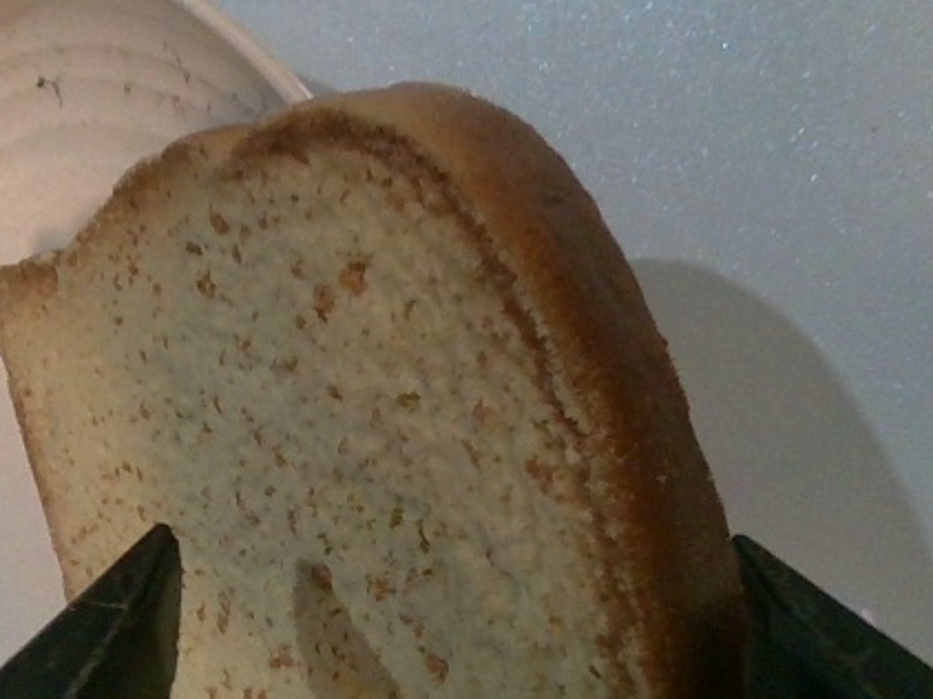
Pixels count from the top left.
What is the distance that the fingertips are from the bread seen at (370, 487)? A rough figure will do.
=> ~1 cm
